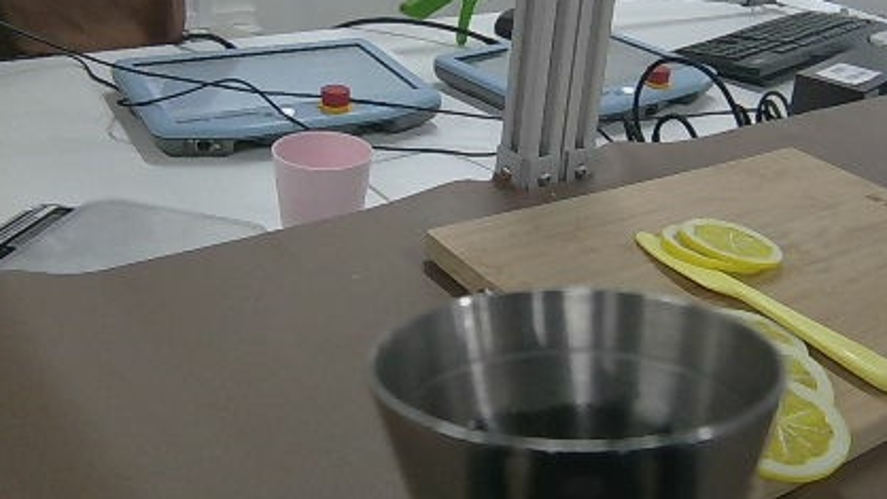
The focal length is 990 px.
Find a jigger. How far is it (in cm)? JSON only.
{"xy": [503, 410], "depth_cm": 13.0}
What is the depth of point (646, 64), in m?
1.231
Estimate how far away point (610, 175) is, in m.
0.684
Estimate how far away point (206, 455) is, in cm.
39.5
